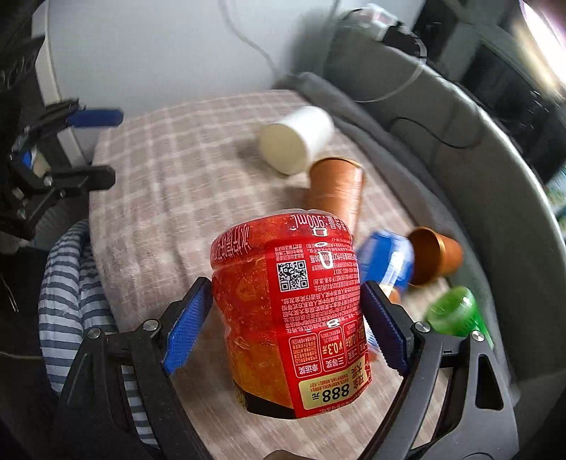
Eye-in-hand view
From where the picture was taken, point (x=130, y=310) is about 16 cm away.
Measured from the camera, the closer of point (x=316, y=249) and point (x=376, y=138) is point (x=316, y=249).
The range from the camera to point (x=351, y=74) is 37 cm.
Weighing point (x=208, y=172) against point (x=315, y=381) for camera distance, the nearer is point (x=315, y=381).
